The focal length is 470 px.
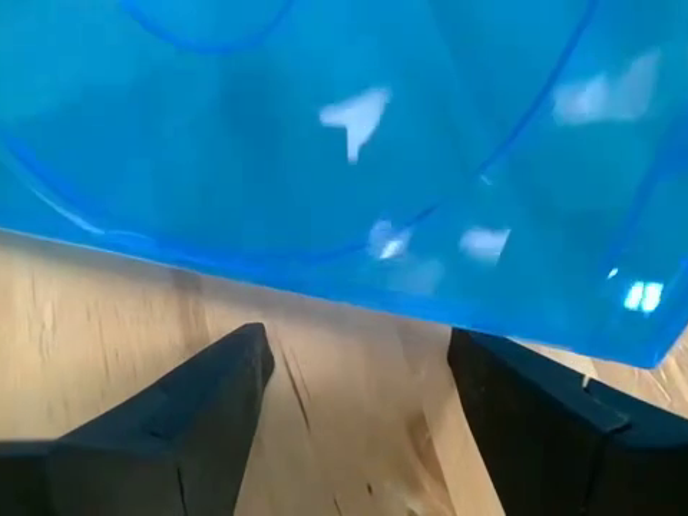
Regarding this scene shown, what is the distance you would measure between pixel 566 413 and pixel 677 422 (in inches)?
0.52

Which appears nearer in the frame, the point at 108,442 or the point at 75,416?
the point at 108,442

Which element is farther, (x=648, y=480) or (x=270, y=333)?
(x=270, y=333)

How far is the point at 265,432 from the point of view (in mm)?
100

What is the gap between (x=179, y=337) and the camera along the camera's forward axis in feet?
0.35

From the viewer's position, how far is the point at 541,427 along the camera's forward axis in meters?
0.07

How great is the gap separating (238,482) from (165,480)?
0.03m

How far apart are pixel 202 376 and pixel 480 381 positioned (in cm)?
5.3

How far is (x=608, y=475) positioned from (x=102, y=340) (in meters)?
0.10

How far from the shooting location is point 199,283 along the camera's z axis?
0.369 feet

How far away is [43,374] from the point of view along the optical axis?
0.10 meters

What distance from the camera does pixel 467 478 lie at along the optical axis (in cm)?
10.1

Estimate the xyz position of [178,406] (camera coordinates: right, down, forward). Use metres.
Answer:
(-0.024, 0.021, 0.065)

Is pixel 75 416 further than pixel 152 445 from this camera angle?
Yes

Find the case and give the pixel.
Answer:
(326,158)

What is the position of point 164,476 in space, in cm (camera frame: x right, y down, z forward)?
(-2.2, 2.6, 5.4)

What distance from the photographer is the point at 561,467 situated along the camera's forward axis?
0.07 meters

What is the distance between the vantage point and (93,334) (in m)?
0.10
